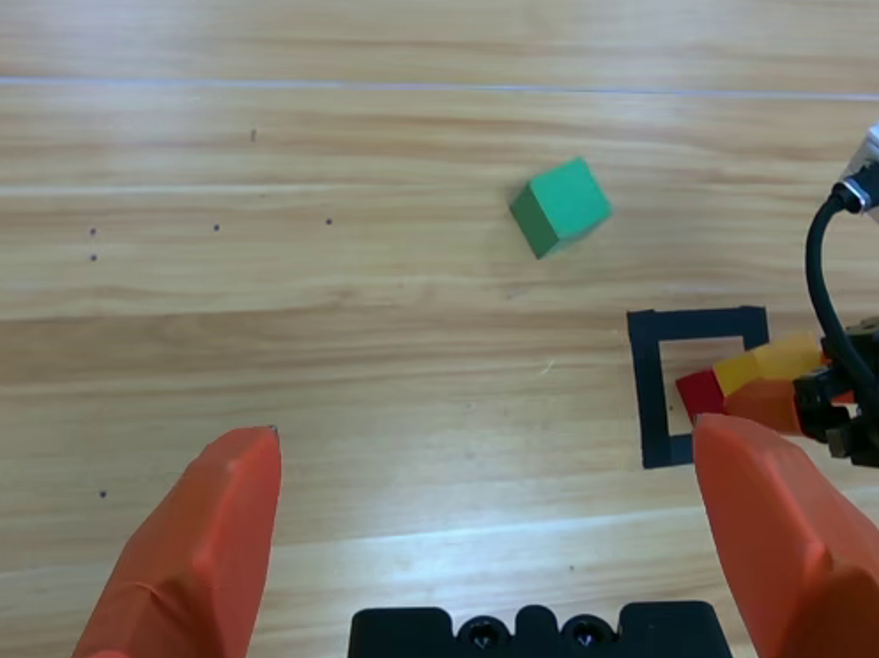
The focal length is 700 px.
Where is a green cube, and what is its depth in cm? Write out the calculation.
Position in the image: (563, 202)
Edges: (520, 228), (597, 185)
Size in pixels = √((597 − 520)² + (228 − 185)²) = 88 px
Physical size ≈ 5.4 cm
Distance = focal length × physical size / size in pixels = 700 × 5.4 / 88 = 43.0 cm
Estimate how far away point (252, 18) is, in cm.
43.2
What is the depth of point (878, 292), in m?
0.49
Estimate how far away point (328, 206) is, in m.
0.43
